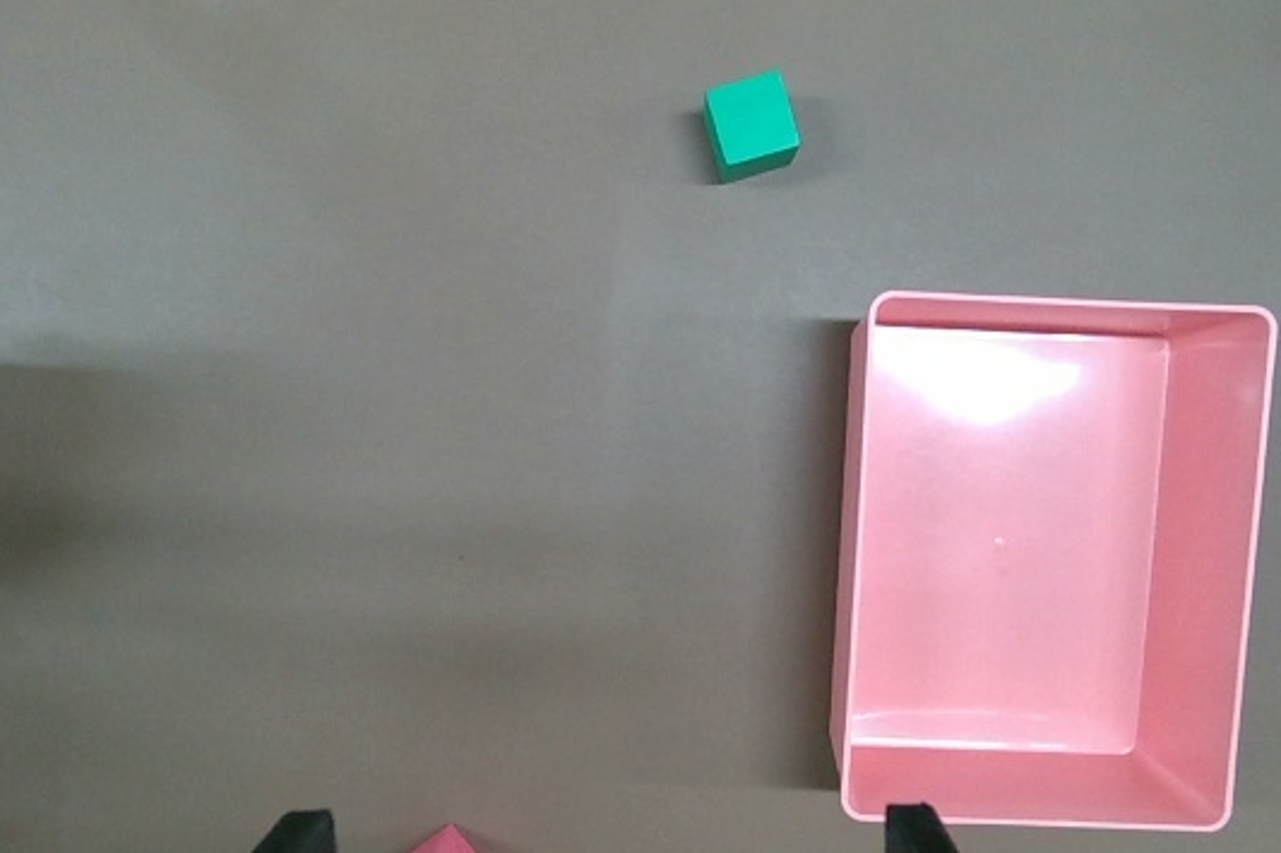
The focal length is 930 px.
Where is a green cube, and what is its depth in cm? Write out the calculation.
Position in the image: (751, 123)
Edge pixels: (738, 79), (764, 170)
Span in the image = √((764 − 738)² + (170 − 79)²) = 95 px
True span ≈ 5.7 cm
Distance = focal length × true span / span in the image = 930 × 5.7 / 95 = 55.8 cm
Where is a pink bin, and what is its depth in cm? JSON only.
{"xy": [1056, 455], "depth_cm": 64.6}
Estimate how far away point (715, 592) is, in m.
0.66
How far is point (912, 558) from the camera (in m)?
0.65
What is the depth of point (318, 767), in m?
0.67
